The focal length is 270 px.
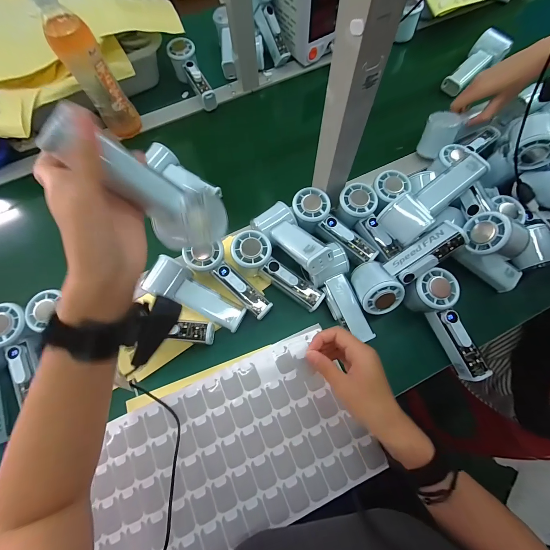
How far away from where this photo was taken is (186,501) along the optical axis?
0.321 metres

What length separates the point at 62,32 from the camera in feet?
1.280

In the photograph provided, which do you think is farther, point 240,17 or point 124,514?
point 240,17

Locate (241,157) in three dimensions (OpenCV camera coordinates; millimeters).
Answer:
(-126, -439, 998)

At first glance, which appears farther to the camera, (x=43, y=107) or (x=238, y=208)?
(x=238, y=208)

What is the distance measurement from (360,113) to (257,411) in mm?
391

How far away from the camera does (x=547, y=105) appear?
421 mm

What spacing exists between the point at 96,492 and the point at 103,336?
255mm

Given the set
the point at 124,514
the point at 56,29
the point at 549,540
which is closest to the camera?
the point at 124,514

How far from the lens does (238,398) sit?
0.364m

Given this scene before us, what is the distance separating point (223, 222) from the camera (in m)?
0.284

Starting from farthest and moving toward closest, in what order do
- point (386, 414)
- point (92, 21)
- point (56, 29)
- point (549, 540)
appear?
1. point (549, 540)
2. point (92, 21)
3. point (56, 29)
4. point (386, 414)

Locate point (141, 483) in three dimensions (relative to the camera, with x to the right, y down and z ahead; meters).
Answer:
(-0.164, 0.256, 0.327)

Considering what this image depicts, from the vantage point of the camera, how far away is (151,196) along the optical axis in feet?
0.792

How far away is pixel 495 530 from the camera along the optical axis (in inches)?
10.20

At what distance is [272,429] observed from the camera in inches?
13.79

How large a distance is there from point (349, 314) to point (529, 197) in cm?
32.9

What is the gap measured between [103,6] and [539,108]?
2.506ft

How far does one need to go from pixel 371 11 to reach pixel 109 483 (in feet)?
1.827

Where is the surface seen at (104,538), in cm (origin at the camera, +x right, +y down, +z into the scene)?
(-20.0, 30.8, 31.2)

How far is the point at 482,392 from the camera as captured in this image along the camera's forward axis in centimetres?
56.9

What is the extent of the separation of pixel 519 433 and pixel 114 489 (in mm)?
776

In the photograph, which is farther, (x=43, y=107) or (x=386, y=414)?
(x=43, y=107)
